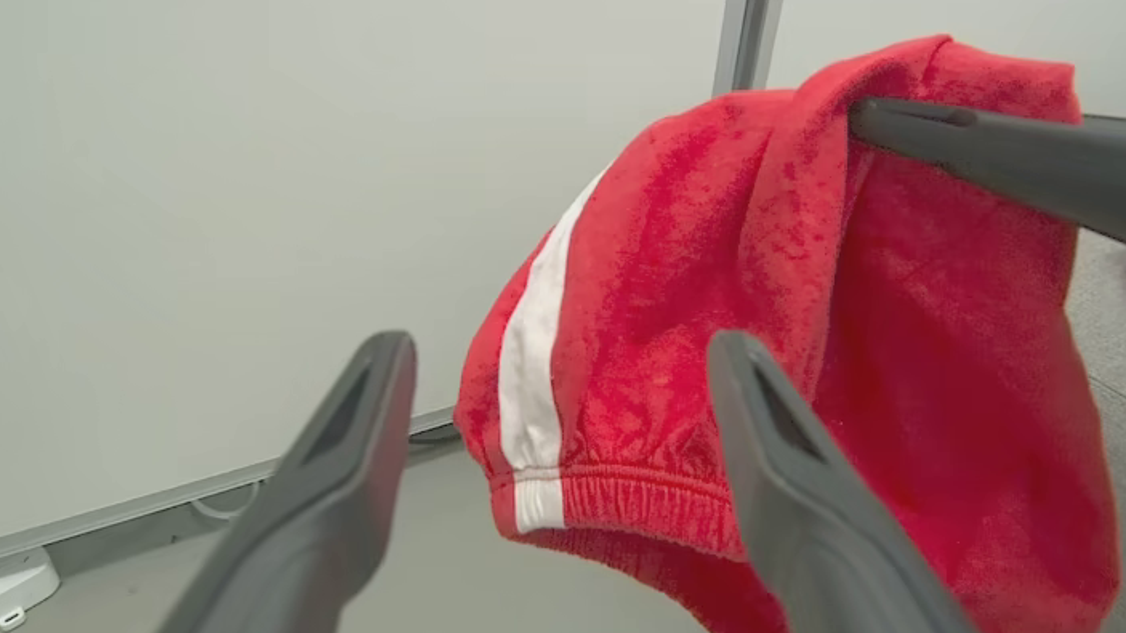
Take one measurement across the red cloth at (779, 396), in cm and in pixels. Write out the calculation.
Real size: about 16.4 cm
Opposite edges: (459, 425), (1083, 370)
Size in pixels = sqrt((1083 - 459)^2 + (425 - 370)^2) = 626 px
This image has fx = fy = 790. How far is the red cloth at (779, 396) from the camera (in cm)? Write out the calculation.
Distance from the camera = focal length * real size / size in pixels = 790 * 16.4 / 626 = 20.7 cm
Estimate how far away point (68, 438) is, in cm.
60.3
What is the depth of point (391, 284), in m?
0.69
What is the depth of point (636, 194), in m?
0.21
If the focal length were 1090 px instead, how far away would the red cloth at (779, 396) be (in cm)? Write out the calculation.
Distance from the camera = focal length * real size / size in pixels = 1090 * 16.4 / 626 = 28.6 cm
